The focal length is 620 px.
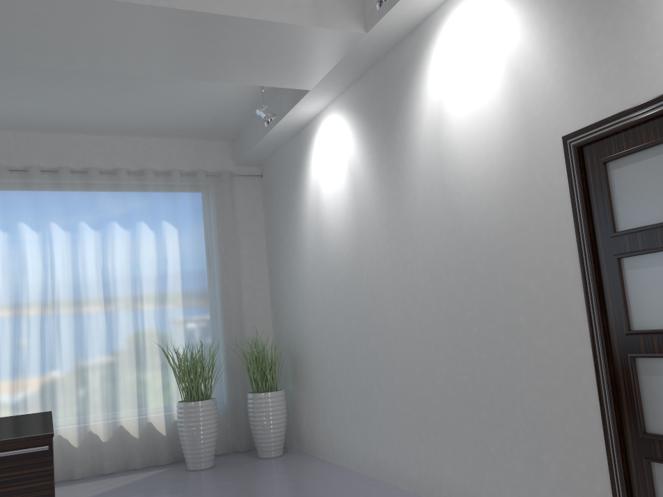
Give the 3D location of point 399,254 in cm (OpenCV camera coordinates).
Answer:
(49, 5, 452)

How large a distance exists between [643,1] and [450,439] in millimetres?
2717

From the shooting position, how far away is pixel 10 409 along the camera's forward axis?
5771 millimetres

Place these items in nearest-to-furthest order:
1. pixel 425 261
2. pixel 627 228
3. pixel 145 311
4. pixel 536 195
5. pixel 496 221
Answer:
pixel 627 228 < pixel 536 195 < pixel 496 221 < pixel 425 261 < pixel 145 311

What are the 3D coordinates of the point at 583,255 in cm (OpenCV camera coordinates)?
(121, 3, 298)

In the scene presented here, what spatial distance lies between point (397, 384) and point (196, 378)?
89.6 inches

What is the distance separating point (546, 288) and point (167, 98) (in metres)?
4.04

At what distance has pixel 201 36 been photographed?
4.08 meters

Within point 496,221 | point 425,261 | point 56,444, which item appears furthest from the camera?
point 56,444

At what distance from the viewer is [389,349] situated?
4687 mm

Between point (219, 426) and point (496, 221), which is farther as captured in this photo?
point (219, 426)

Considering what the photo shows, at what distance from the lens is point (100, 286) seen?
629 cm

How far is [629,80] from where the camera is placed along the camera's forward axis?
108 inches

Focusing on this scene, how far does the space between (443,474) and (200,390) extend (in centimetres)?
277

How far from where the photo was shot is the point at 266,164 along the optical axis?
710 cm

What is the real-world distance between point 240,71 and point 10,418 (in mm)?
2846

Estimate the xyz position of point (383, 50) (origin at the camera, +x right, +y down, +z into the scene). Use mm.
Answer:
(377, -1446, 4537)

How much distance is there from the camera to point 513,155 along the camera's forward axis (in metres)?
3.41

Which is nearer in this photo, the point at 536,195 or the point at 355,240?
the point at 536,195

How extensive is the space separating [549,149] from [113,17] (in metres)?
2.65

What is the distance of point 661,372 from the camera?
105 inches

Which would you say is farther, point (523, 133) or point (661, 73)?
point (523, 133)

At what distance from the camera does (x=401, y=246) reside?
449 centimetres
